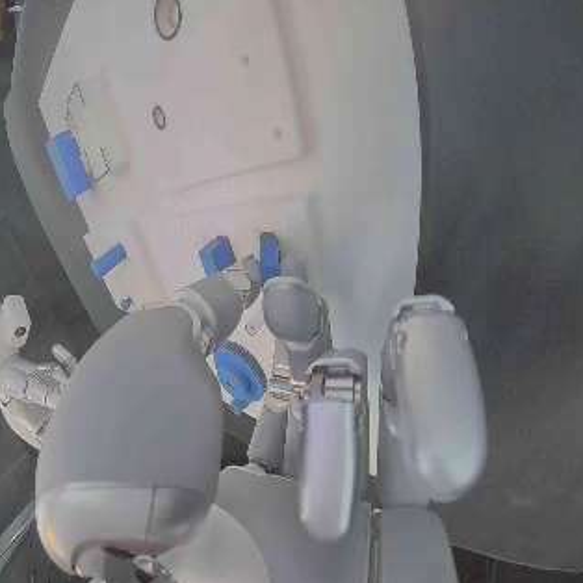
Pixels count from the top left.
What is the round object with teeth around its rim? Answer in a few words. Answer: A blue gear
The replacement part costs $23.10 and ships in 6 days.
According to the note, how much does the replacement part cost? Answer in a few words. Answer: $23.10
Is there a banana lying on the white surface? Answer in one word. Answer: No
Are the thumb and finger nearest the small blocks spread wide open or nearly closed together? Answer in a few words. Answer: Nearly closed together
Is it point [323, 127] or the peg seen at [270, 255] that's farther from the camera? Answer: The peg seen at [270, 255].
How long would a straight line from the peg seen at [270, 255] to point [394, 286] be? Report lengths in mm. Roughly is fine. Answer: About 66 millimeters.
